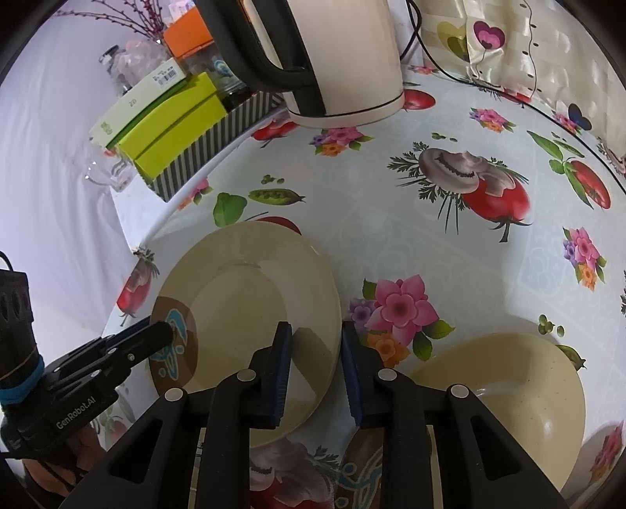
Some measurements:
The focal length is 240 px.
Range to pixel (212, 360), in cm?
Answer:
13.9
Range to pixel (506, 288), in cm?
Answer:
11.0
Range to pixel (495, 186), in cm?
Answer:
14.0
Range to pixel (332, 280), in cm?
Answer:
12.5
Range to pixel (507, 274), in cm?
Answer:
11.3
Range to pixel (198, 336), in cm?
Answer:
15.0
